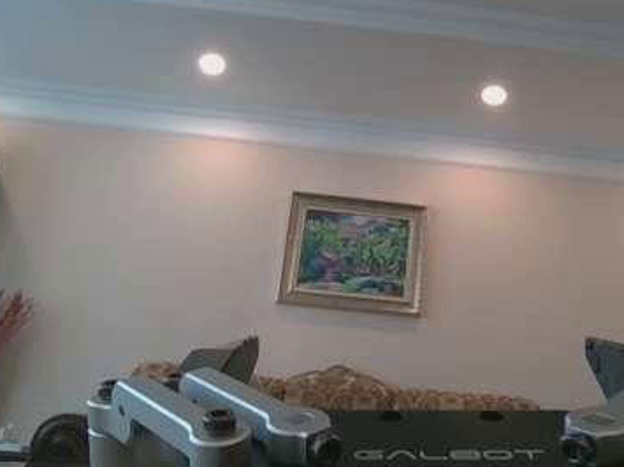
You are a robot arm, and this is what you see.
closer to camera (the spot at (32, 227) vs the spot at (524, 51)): the spot at (524, 51)
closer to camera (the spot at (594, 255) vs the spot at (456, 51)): the spot at (456, 51)
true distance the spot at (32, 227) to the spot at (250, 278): 1.25 metres
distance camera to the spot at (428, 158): 4.13 metres
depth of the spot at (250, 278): 3.92 metres
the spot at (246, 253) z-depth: 3.96 metres
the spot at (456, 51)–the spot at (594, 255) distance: 1.52 metres
